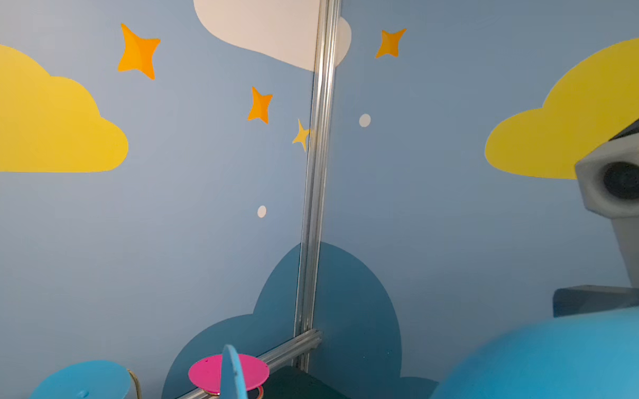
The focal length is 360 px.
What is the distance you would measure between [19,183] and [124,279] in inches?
7.68

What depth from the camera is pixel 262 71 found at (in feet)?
2.315

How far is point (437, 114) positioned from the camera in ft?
2.402

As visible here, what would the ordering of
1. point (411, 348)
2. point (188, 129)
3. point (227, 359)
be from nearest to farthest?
point (227, 359), point (188, 129), point (411, 348)

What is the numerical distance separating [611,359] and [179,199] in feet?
1.883

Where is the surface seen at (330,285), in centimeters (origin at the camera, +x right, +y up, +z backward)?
(2.2, -20.2, -87.9)

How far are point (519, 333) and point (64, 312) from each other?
54.0 cm

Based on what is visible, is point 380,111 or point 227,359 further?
point 380,111

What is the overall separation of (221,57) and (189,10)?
0.263ft

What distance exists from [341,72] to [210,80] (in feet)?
1.067

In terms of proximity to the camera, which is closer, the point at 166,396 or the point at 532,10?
the point at 166,396

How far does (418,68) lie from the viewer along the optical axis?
749 millimetres

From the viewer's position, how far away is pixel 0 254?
0.369 meters

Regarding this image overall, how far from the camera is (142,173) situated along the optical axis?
1.708ft

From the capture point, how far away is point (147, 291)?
0.545 meters

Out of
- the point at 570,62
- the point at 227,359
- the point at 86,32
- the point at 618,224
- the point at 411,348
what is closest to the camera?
the point at 227,359

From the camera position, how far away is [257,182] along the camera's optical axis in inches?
28.75

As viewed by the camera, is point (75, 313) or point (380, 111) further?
point (380, 111)

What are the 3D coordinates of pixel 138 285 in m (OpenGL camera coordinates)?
(-0.298, -0.130, -0.530)

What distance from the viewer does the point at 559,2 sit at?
2.106 ft

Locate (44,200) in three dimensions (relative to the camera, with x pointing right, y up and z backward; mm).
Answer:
(-355, 3, -408)

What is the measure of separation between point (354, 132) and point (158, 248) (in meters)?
0.476

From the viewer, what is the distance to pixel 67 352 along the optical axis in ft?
1.446
